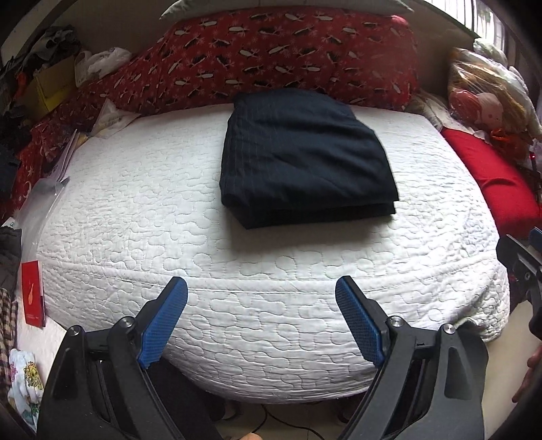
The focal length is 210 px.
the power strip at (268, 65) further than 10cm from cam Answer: No power strip in view, so I can't say.
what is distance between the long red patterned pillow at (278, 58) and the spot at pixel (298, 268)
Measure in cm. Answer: ~53.0cm
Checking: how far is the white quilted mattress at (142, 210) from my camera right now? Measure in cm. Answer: ~26.5cm
